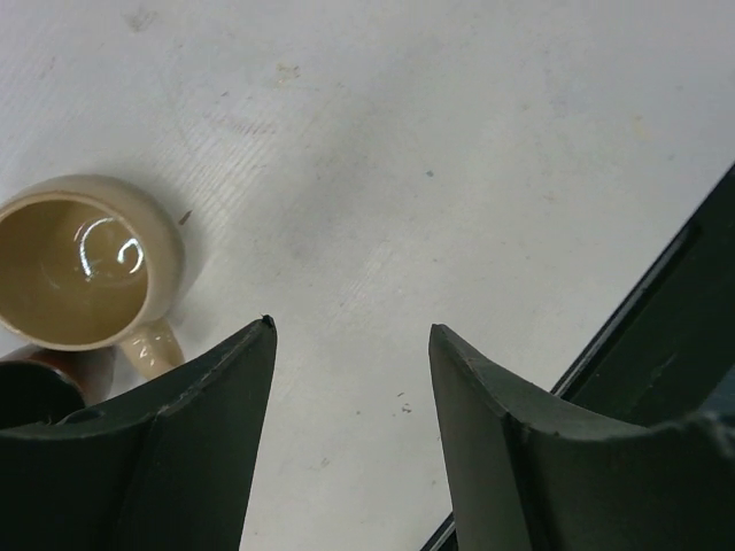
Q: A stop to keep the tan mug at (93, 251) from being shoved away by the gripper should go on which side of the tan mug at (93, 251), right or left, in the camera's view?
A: left
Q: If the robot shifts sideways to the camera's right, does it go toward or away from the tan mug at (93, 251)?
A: away from
